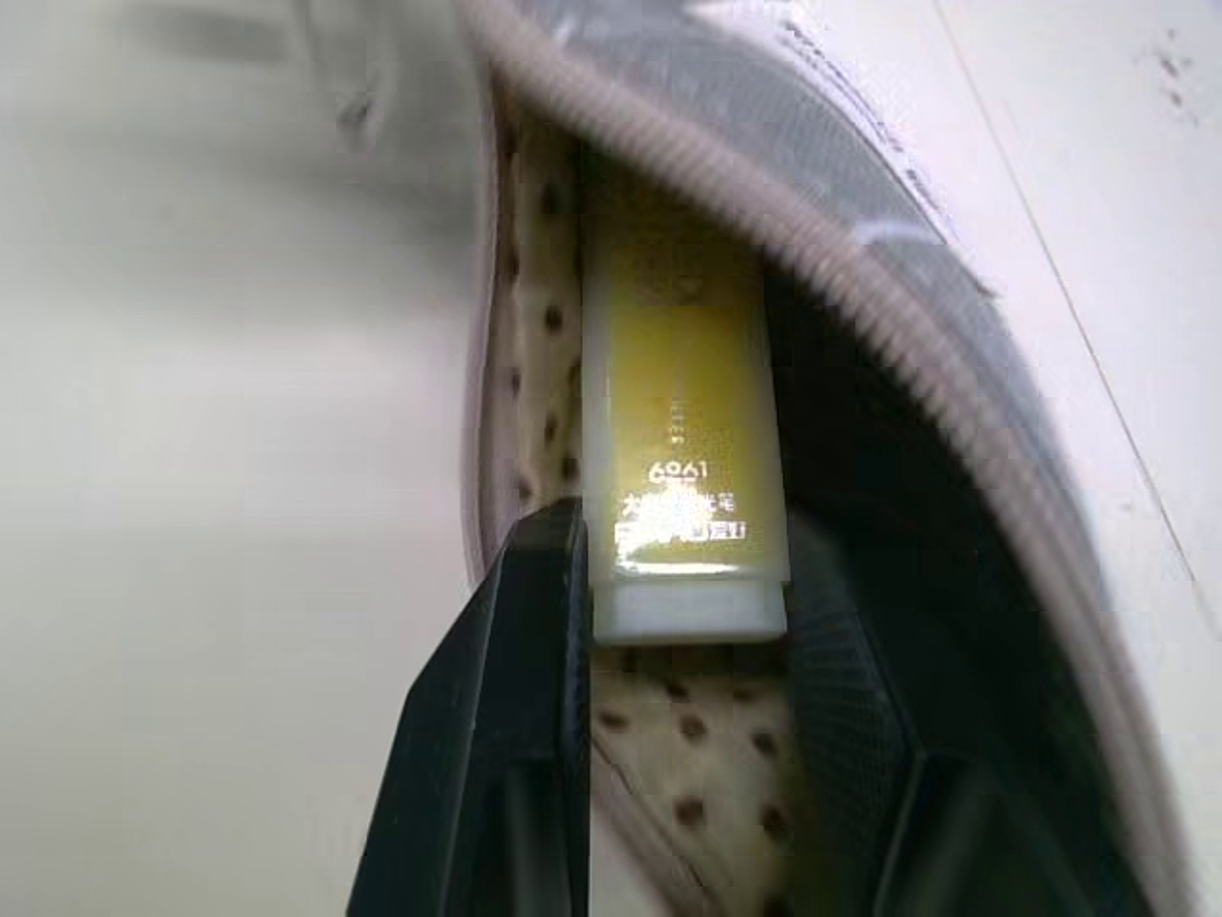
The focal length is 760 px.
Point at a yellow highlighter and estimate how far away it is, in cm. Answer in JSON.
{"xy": [678, 384], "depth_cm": 9.1}
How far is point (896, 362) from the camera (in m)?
0.071
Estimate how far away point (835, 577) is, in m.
0.073
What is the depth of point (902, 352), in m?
0.069
